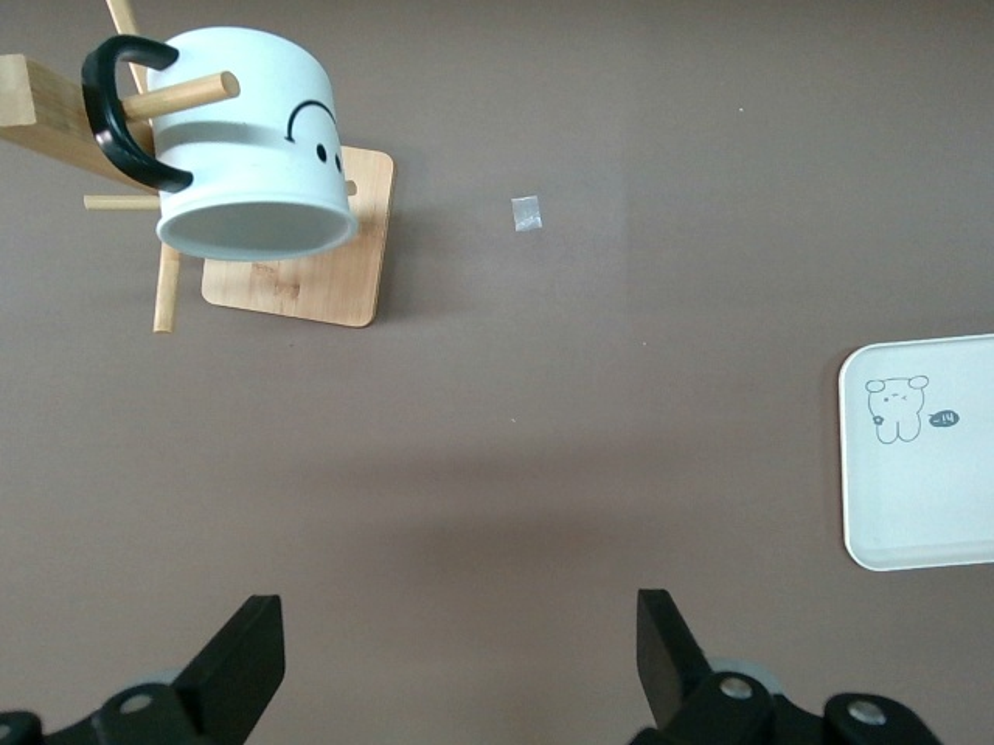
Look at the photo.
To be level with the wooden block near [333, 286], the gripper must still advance 15.8 inches.
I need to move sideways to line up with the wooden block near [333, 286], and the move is 5.7 inches left.
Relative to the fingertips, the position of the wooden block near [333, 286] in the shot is higher.
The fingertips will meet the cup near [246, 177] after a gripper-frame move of 4.1 inches left, 5.6 inches up and 4.6 inches forward.
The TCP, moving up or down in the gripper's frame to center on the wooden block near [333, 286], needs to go 4.5 inches up.
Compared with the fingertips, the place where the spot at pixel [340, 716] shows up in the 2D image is lower.
